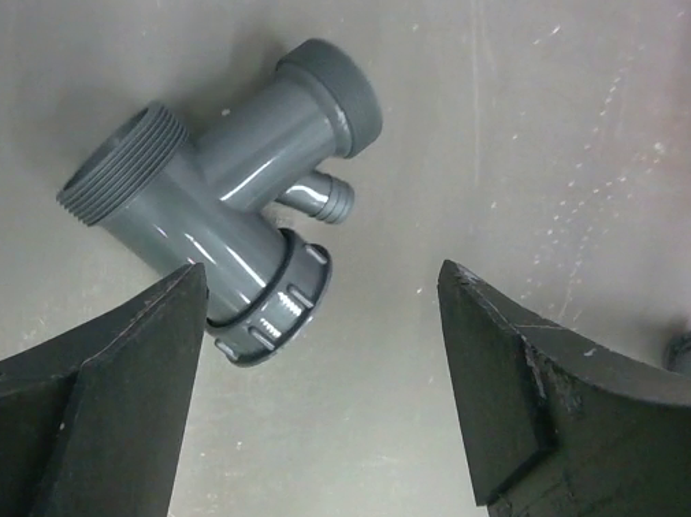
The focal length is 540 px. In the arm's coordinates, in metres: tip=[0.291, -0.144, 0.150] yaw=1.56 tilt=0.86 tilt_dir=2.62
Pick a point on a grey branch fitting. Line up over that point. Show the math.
Grey branch fitting: pixel (181, 200)
Where the gripper would land: (225, 231)
Offset right in the picture ≈ -0.017 m
Offset up in the picture ≈ 0.014 m
Picture right, in the arm's axes = (cos(yaw), sin(yaw)) = (cos(1.56), sin(1.56)) = (0.011, 1.000)
Picture up, in the arm's axes = (-sin(yaw), cos(yaw)) = (-1.000, 0.011)
Move = offset right × picture right + offset up × picture up = -0.017 × (0.011, 1.000) + 0.014 × (-1.000, 0.011) = (-0.014, -0.017) m
New position = tip + move = (0.291, -0.144) + (-0.014, -0.017) = (0.277, -0.161) m
Length of the move = √((-0.014)² + (-0.017)²) = 0.022 m
Lined up already (within 0.02 m)? 0.022 ≥ 0.02, so no
